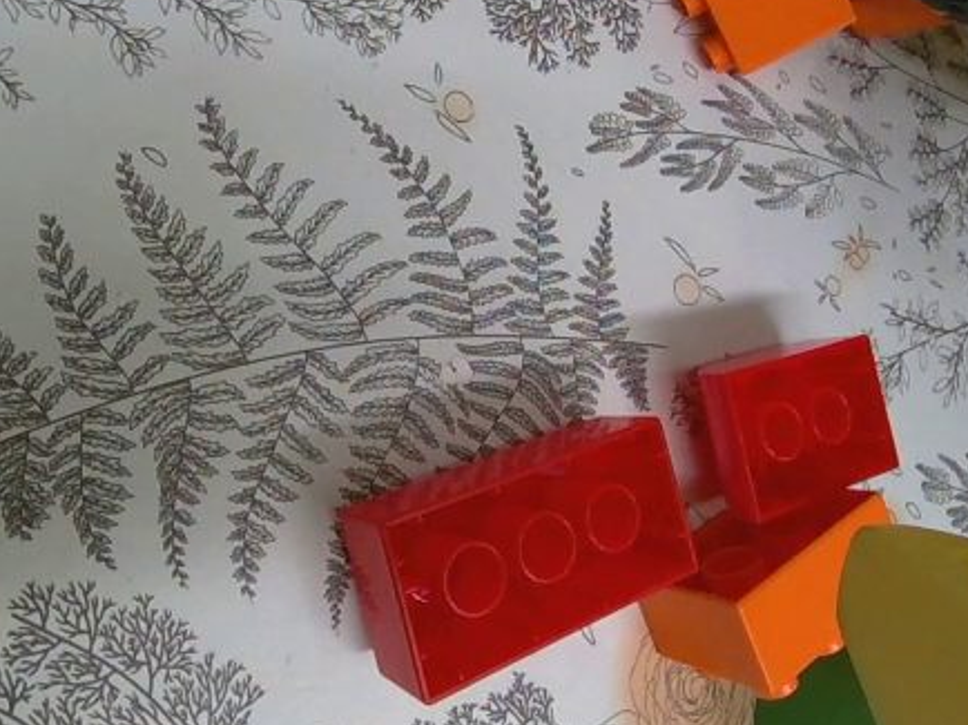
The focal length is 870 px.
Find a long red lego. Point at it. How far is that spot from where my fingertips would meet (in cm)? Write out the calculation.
Where the fingertips would meet: at (410, 571), depth ≈ 9.4 cm
Long red lego: at (507, 552), depth ≈ 15.6 cm
Forward = object depth − fingertip depth = 15.6 − 9.4 = 6.2 cm
Right of the fingertips ≈ 1.9 cm
Down from the fingertips ≈ 1.9 cm
Straight-line distance = √(forward² + right² + down²) = √(6.2² + 1.9² + 1.9²) = 6.8 cm
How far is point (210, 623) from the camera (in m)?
0.154
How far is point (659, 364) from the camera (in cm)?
20.5
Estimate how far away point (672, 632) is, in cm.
18.5
